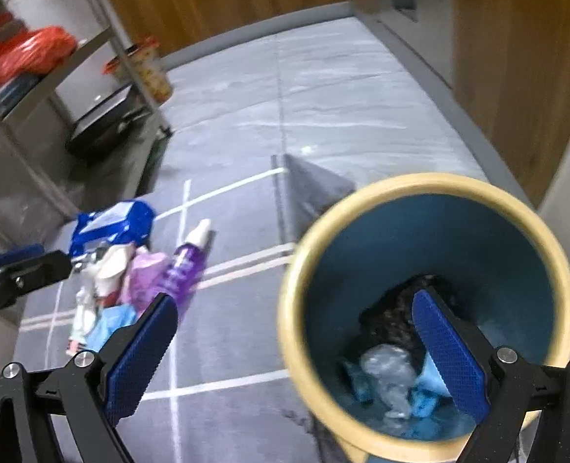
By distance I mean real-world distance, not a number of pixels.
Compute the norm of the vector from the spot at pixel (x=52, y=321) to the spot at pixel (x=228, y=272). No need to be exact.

Around 32 cm.

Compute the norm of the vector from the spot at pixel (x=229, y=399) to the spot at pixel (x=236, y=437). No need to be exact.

Around 4 cm.

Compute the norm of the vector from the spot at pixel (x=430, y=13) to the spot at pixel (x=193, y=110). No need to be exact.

Around 89 cm.

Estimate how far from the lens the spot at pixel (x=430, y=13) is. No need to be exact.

Depth: 50 cm.

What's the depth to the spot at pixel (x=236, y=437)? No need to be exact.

About 22 cm from the camera.

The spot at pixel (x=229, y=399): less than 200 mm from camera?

No

